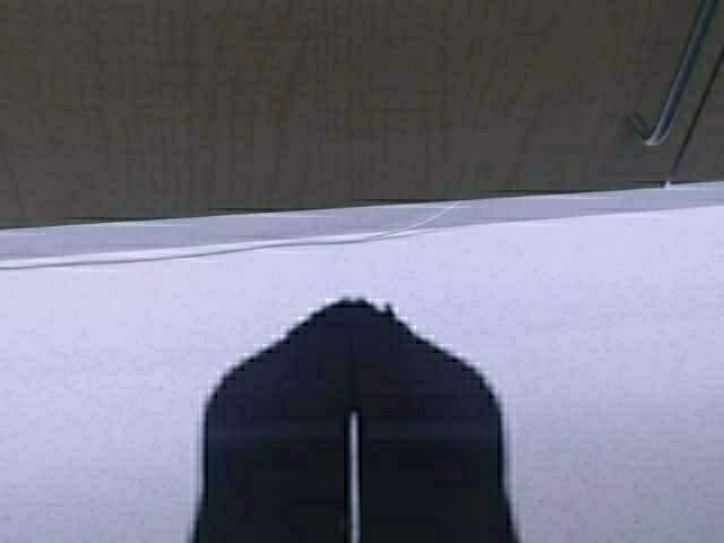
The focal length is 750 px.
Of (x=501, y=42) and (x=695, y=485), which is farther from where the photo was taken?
(x=695, y=485)

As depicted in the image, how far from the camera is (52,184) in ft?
1.177

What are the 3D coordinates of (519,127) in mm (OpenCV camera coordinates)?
(80, -82, 376)

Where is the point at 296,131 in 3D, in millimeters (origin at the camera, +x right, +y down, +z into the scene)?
(-30, -76, 360)

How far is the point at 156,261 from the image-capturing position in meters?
0.779

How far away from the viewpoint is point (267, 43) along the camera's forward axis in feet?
1.080

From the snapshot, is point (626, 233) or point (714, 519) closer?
point (714, 519)

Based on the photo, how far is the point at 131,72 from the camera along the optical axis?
0.329 m

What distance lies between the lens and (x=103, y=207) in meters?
0.372

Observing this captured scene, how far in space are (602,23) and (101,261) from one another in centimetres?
57.4

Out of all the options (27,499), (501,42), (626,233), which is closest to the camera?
(501,42)

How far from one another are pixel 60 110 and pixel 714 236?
0.733 m

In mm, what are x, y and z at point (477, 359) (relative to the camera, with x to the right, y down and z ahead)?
(111, 64, 701)

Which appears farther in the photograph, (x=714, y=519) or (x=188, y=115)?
(x=714, y=519)

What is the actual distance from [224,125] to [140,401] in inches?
14.62

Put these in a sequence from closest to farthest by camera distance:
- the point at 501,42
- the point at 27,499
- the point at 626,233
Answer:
the point at 501,42 < the point at 27,499 < the point at 626,233

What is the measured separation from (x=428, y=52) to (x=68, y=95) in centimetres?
16.1

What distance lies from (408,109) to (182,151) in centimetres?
11.0

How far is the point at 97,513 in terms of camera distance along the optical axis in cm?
57.8

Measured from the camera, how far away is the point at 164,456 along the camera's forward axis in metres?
0.616

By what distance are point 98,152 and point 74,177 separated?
0.019 metres

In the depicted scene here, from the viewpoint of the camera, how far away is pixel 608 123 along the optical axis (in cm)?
38.2

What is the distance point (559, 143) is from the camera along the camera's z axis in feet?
1.266
